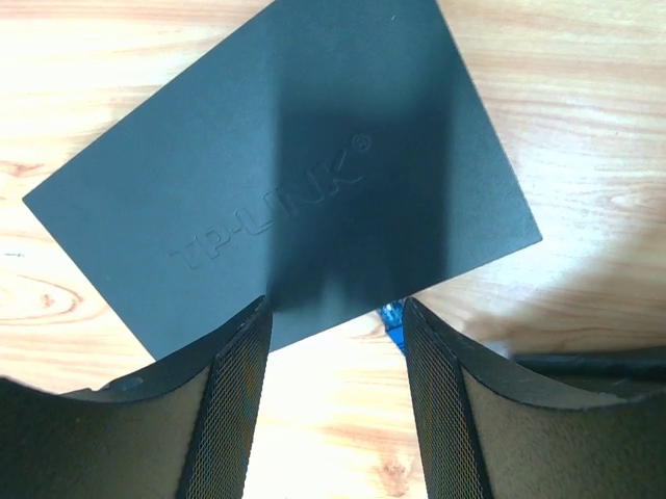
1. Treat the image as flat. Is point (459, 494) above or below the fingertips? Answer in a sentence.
In the image, point (459, 494) is below the fingertips.
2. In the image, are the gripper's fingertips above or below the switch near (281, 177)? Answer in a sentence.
In the image, the gripper's fingertips are below the switch near (281, 177).
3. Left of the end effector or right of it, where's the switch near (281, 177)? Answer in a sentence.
Horizontally, the switch near (281, 177) is offset from the gripper to the left.
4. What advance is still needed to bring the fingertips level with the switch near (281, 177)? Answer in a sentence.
The forward offset of the switch near (281, 177) from the gripper's fingertips along the approach axis is 2.0 cm.
